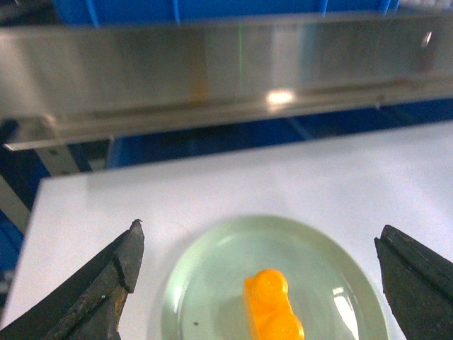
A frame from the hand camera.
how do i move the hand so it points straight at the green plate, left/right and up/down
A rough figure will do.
8 cm right; 15 cm down
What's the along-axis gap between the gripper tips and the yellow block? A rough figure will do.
4 cm
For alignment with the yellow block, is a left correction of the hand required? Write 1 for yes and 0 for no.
0
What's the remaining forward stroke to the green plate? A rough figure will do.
9 cm
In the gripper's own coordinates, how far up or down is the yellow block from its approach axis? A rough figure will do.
11 cm down
